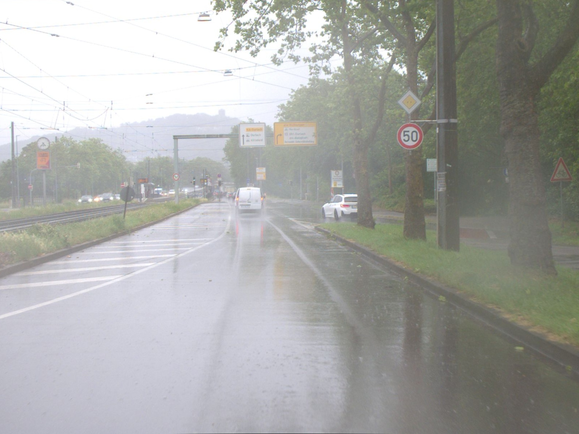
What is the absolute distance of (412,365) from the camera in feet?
92.6

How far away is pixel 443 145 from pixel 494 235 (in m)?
2.32

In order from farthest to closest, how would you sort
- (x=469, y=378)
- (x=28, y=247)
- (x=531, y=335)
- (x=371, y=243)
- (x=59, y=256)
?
1. (x=371, y=243)
2. (x=469, y=378)
3. (x=59, y=256)
4. (x=28, y=247)
5. (x=531, y=335)

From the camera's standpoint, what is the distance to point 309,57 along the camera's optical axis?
41.4m

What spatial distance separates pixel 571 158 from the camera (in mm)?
53067

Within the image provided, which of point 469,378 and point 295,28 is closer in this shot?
point 469,378

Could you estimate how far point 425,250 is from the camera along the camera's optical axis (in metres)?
26.7

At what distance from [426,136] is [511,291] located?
12349mm

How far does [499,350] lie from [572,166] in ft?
89.0

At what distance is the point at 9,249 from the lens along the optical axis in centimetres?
2497

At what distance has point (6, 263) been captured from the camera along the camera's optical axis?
22.0 m

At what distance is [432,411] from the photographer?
2813cm

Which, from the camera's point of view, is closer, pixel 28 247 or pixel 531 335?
pixel 531 335

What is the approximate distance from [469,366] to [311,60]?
1635cm

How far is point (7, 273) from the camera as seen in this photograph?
20715 mm

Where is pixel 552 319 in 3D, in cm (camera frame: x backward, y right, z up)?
(-1276, 270, -104)

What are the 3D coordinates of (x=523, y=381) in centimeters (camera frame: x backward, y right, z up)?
(-1855, 349, -244)

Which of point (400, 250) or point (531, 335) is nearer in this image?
point (531, 335)

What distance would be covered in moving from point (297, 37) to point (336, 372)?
18.9m

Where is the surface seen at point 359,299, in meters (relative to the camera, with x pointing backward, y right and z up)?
(-28.23, 1.60, -1.87)

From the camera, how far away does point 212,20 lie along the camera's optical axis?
5113 cm

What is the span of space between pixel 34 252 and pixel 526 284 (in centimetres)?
1080

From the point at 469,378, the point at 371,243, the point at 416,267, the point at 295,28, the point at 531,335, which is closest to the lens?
the point at 531,335
